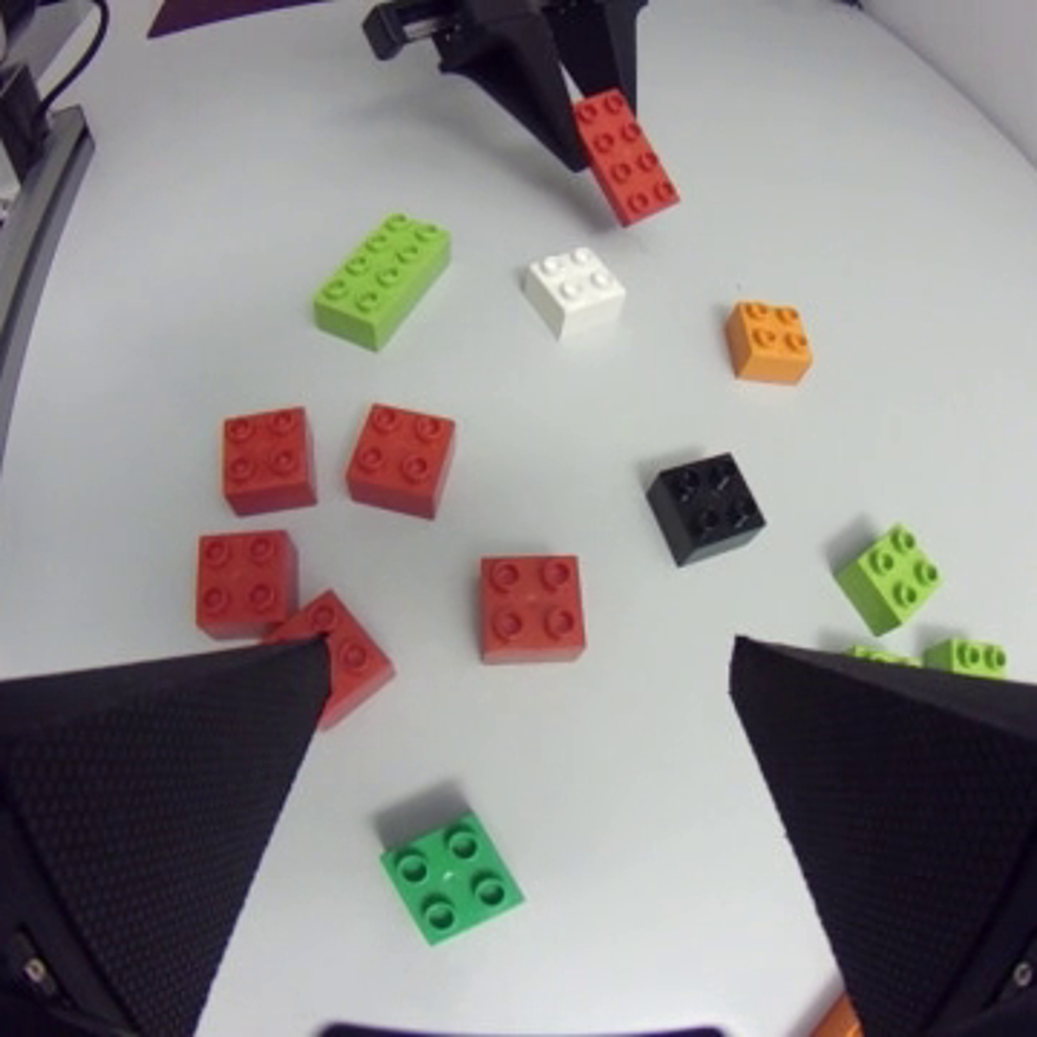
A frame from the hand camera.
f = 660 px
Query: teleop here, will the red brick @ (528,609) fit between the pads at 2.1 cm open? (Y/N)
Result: N
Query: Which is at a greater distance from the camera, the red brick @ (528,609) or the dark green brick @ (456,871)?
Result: red brick
